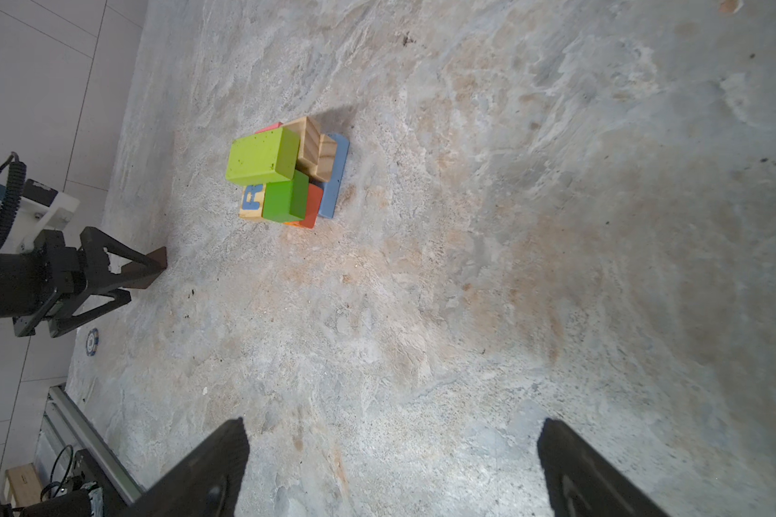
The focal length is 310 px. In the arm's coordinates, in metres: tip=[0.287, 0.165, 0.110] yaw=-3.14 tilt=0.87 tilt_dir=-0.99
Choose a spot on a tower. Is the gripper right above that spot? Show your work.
Tower: pixel (288, 176)
Going straight down, the gripper lands at: (482, 392)
Gap right in the picture ≈ -0.107 m
Gap up in the picture ≈ 0.127 m
Picture right, in the arm's axes = (cos(yaw), sin(yaw)) = (cos(-3.14), sin(-3.14)) = (-1.000, -0.002)
Picture up, in the arm's axes = (-sin(yaw), cos(yaw)) = (0.002, -1.000)
Move = gap right × picture right + gap up × picture up = -0.107 × (-1.000, -0.002) + 0.127 × (0.002, -1.000) = (0.107, -0.127) m
New position = tip + move = (0.287, 0.165) + (0.107, -0.127) = (0.394, 0.038) m
Length of the move = √(0.107² + (-0.127)²) = 0.166 m
Lined up (within 0.02 m)? 0.166 ≥ 0.02, so no
